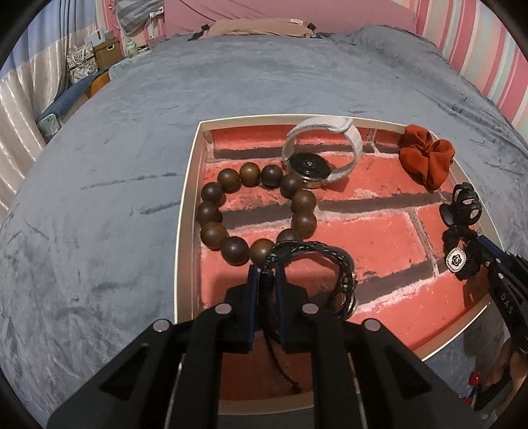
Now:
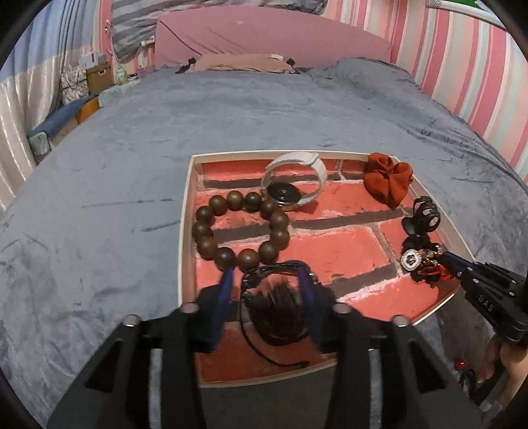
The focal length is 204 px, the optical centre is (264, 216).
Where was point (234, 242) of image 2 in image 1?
[248, 228]
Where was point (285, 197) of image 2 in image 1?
[312, 171]
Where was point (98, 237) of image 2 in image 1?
[96, 223]
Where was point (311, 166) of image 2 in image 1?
[344, 133]
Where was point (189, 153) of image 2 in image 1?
[199, 119]
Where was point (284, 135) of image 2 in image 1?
[308, 98]
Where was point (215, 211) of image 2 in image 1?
[225, 188]
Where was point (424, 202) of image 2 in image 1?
[465, 190]
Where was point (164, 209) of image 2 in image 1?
[167, 186]
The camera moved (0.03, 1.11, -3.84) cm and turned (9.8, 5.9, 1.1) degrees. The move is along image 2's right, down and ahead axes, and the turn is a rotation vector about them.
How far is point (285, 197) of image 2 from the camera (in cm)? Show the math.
In image 1: (312, 171)
Lens distortion: small
Corrected for the turn = (312, 171) rotated by (-9.8, -5.9, -1.1) degrees = (289, 206)
Parallax in y = 206 − 197 = 9 px, too small to triangulate
Depth by eye ≈ 22.5 cm
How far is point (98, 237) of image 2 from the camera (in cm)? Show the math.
In image 1: (96, 223)
Lens distortion: too large to triangulate
Depth by eye ≈ 17.2 cm
